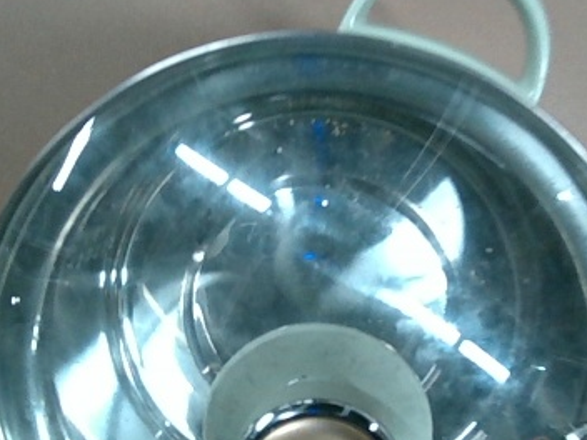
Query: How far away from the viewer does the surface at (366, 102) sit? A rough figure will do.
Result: The camera is 22 cm from the surface at (366, 102).
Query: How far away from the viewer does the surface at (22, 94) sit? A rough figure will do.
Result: The camera is 34 cm from the surface at (22, 94).
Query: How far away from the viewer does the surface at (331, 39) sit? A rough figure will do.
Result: The camera is 20 cm from the surface at (331, 39).
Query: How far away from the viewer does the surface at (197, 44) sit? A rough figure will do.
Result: The camera is 33 cm from the surface at (197, 44).
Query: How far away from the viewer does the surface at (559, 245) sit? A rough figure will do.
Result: The camera is 22 cm from the surface at (559, 245).
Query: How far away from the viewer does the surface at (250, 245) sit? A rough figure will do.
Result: The camera is 31 cm from the surface at (250, 245).
